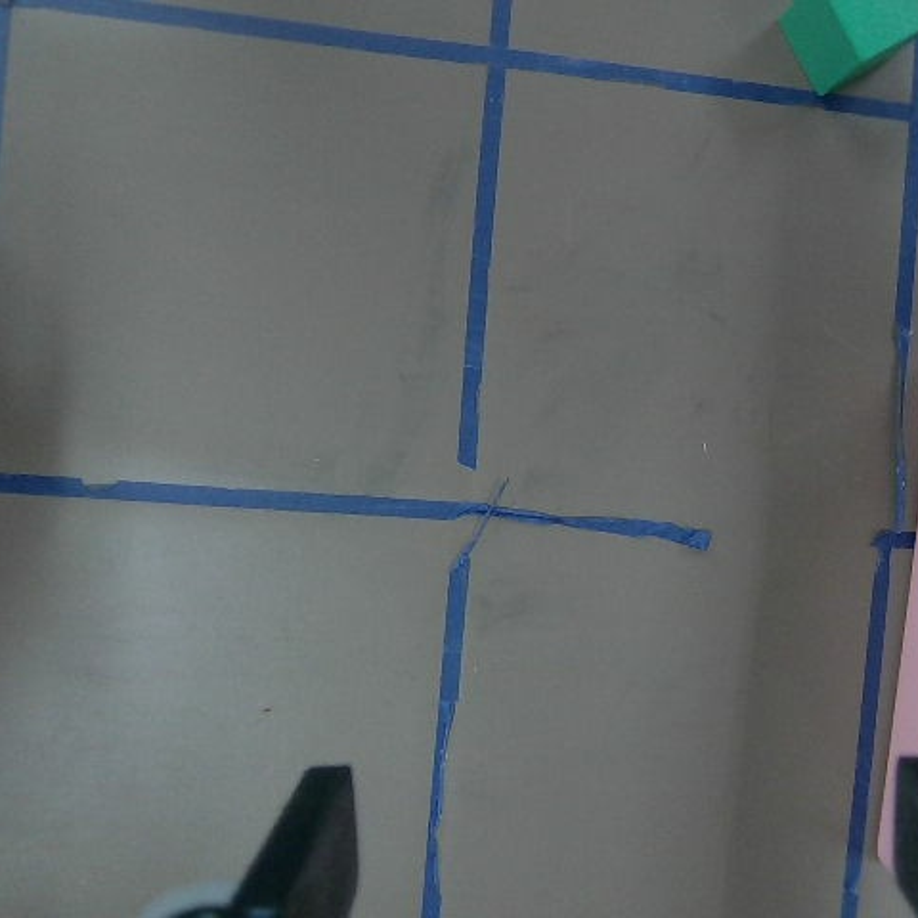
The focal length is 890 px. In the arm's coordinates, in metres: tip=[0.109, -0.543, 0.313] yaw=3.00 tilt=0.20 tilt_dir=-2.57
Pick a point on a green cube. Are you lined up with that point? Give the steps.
Green cube: at (840, 39)
Spot straight below the gripper: (494, 587)
Gap right in the picture ≈ 0.175 m
Gap up in the picture ≈ 0.273 m
Picture right, in the arm's axes = (cos(yaw), sin(yaw)) = (cos(3.00), sin(3.00)) = (-0.990, 0.141)
Picture up, in the arm's axes = (-sin(yaw), cos(yaw)) = (-0.141, -0.990)
Move = gap right × picture right + gap up × picture up = 0.175 × (-0.990, 0.141) + 0.273 × (-0.141, -0.990) = (-0.212, -0.246) m
New position = tip + move = (0.109, -0.543) + (-0.212, -0.246) = (-0.103, -0.789) m
Distance to move = √((-0.212)² + (-0.246)²) = 0.325 m
Lined up (within 0.02 m)? 0.325 ≥ 0.02, so no
